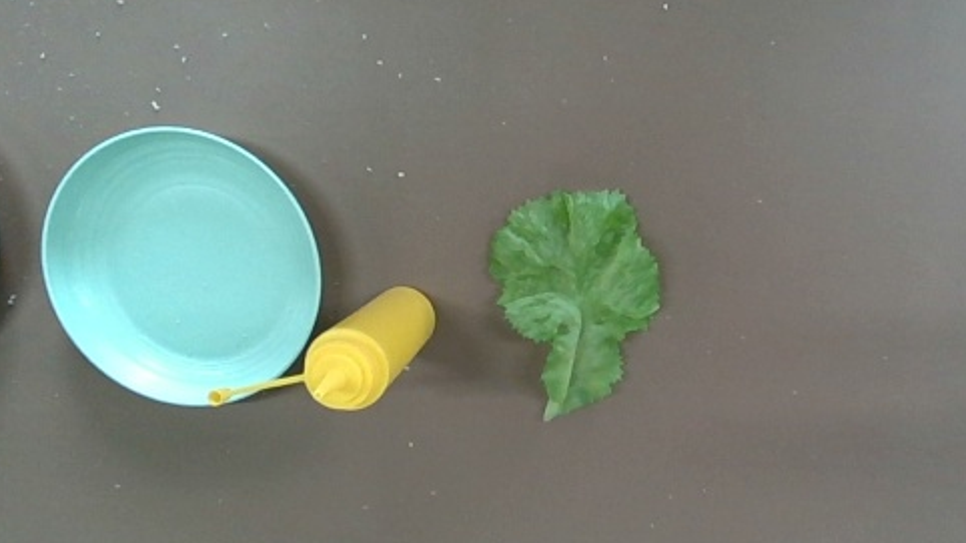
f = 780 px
How wide must the gripper open to fit around the leaf at (574,267), in mm? 110 mm
I'd like the distance from the camera to the leaf at (574,267). Report lengths in mm. 546 mm
Give the depth of the plate at (181,271) relative to the camera. Report lengths in mm. 559 mm
